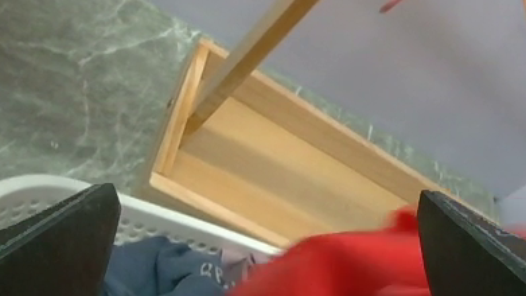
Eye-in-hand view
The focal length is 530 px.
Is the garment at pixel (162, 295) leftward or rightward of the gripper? Left
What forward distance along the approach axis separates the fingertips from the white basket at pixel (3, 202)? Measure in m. 0.11 m
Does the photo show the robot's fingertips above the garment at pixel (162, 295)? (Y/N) Y
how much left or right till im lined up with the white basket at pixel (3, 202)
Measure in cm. 19 cm to the left
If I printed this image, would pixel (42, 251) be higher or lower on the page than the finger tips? Lower
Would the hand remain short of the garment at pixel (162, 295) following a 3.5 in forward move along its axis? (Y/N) N
